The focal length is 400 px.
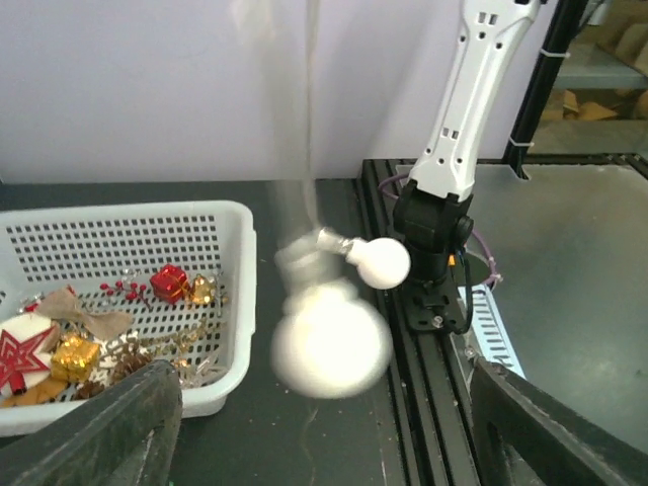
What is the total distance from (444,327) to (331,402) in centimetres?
16.4

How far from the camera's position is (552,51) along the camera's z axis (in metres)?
0.644

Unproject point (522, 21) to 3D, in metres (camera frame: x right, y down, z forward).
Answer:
(0.171, -0.195, 0.342)

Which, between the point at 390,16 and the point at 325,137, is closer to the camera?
the point at 390,16

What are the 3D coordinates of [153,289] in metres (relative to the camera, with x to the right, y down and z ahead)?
(-0.214, 0.054, 0.492)

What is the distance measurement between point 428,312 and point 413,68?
0.425m

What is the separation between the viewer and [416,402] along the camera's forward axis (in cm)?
41.7

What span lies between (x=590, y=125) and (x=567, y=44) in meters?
2.350

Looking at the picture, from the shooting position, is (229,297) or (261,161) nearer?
(229,297)

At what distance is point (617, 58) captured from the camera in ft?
6.586

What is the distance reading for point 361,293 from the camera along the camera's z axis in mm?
532

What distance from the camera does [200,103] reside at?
0.693m

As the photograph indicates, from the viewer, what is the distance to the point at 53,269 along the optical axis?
0.505 m

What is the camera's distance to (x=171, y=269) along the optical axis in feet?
1.625

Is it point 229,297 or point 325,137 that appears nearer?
point 229,297

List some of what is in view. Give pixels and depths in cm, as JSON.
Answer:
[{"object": "bow", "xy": [84, 317], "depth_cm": 46.0}]

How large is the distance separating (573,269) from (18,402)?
0.698m

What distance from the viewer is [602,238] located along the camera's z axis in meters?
0.626
